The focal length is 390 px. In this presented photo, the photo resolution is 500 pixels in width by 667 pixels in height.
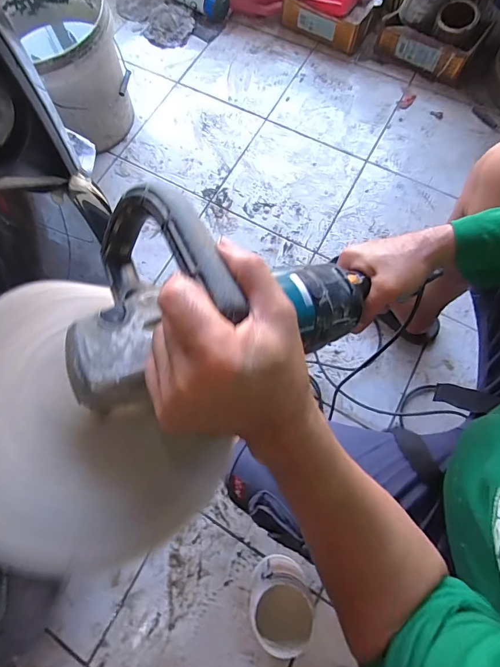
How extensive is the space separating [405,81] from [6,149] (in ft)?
3.395

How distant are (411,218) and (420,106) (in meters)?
0.337

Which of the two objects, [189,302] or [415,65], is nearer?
[189,302]

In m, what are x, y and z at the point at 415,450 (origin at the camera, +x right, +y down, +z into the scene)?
(0.213, 0.144, 0.558)

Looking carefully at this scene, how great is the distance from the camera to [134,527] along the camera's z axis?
31.9 cm

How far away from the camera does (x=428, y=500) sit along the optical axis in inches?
20.09

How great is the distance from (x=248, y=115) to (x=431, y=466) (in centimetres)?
93.3

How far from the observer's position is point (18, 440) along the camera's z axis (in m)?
0.306

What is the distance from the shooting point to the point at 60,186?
0.515 meters

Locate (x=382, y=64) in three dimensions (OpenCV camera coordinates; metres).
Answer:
(0.365, -0.745, 0.995)

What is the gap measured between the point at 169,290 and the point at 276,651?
657 mm

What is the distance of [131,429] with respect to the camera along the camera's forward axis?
1.130ft

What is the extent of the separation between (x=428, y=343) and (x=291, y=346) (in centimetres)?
72.9

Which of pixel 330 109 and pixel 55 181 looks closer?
pixel 55 181

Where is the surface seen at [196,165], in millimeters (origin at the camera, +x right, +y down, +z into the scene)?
(-145, -449, 975)

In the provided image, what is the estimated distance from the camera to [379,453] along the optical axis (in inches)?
22.49

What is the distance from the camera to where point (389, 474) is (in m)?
0.546

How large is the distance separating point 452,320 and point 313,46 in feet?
2.794

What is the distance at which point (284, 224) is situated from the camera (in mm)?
944

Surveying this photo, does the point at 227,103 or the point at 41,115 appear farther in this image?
the point at 227,103

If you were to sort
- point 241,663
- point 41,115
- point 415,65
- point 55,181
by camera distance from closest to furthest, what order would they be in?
point 41,115 → point 55,181 → point 241,663 → point 415,65

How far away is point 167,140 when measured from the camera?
100.1 cm

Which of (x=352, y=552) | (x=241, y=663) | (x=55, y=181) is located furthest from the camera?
(x=241, y=663)
